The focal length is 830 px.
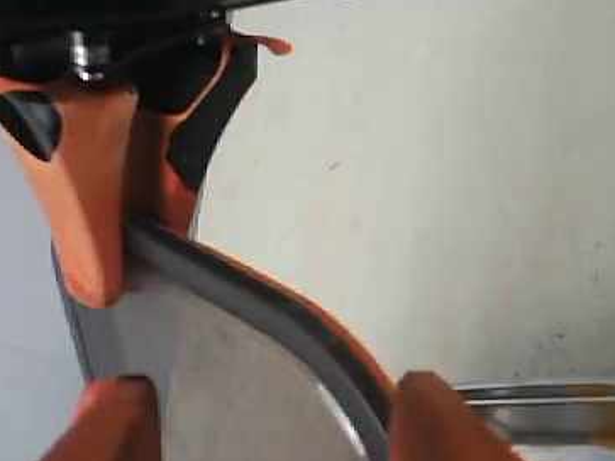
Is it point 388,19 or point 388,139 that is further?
point 388,19

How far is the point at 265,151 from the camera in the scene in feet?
2.30

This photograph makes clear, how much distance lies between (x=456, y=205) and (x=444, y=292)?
0.174ft

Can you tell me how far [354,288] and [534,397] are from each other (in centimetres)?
20.4

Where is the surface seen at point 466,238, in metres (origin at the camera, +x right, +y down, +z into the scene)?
(0.091, 0.004, 0.482)

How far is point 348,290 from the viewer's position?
54.9 cm

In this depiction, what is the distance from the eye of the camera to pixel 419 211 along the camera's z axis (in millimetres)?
521

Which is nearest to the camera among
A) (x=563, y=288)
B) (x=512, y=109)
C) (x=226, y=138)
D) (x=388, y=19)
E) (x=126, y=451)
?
(x=126, y=451)

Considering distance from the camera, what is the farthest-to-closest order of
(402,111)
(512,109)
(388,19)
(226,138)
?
(226,138) > (388,19) > (402,111) > (512,109)

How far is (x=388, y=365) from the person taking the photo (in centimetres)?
49.8

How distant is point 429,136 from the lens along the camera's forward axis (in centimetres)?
53.7

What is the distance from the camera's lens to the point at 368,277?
53.9 centimetres

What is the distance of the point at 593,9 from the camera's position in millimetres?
463

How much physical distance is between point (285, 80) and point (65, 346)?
0.29m

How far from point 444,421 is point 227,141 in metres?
0.68

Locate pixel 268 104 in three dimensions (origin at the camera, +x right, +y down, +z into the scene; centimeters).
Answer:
(-3.4, -11.0, 72.4)

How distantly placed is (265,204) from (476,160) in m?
0.22

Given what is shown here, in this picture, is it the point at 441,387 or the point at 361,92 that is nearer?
the point at 441,387

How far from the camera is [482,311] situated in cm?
45.5

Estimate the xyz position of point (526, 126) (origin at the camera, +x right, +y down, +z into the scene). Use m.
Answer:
(0.122, -0.058, 0.474)

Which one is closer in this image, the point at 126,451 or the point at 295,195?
the point at 126,451

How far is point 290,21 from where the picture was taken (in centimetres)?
74.1

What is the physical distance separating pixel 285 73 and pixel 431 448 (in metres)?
0.64
